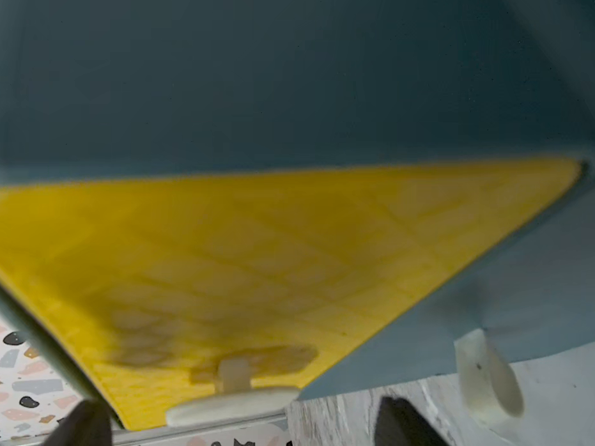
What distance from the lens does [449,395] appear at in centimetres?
34.7

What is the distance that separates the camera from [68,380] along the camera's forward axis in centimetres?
8.3

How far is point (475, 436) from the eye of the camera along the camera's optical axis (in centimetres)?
32.6

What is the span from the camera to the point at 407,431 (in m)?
0.088

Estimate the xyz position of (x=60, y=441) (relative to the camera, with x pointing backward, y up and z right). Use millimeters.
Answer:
(-78, -37, -44)

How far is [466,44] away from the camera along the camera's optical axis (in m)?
0.054

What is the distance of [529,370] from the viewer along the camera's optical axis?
272mm

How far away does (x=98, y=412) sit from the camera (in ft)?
0.293

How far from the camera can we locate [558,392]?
0.847ft

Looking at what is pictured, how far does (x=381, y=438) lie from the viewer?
3.99 inches
